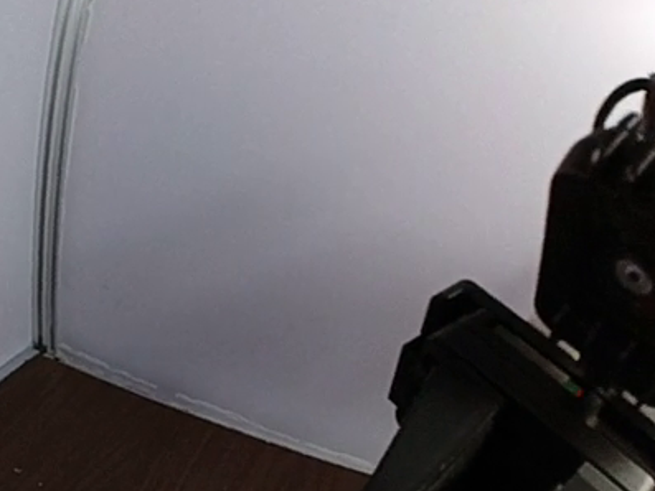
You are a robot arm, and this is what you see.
**Question:** Is the spot at (540, 61) more remote from the camera than the spot at (121, 89)?
**Answer:** No

**Question:** What's the length of the vector from the spot at (329, 280) to the spot at (121, 89)? Answer in cm.
**Answer:** 37.4 centimetres

**Question:** Compute the depth of the spot at (329, 280) in camera coordinates. Answer in cm.
**Answer:** 68.5 centimetres

